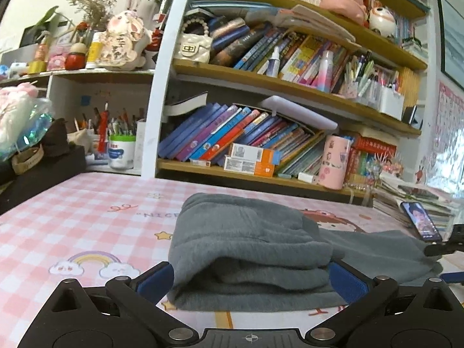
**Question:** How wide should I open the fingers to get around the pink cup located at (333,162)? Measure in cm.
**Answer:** 8.0 cm.

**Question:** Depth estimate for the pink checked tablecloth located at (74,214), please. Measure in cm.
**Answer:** 30.4 cm.

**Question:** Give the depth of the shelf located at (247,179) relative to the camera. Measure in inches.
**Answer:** 26.7 in.

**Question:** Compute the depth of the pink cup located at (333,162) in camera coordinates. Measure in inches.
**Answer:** 27.3 in.

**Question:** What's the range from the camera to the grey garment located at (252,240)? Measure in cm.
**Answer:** 20.1 cm.

